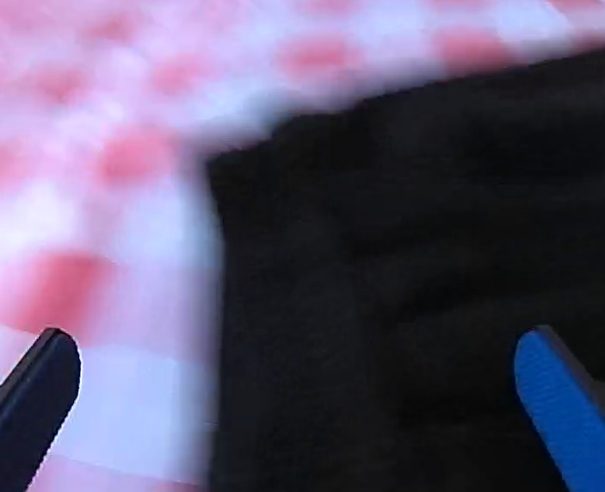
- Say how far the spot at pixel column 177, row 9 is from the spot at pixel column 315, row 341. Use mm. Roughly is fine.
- 479 mm.
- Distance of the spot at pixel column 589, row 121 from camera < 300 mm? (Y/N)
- Y.
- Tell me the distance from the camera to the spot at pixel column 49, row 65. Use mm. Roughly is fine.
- 456 mm.
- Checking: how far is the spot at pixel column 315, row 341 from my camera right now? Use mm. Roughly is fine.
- 146 mm.
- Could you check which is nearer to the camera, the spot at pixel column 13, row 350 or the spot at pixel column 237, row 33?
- The spot at pixel column 13, row 350.
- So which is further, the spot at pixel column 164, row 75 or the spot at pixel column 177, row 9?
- The spot at pixel column 177, row 9.
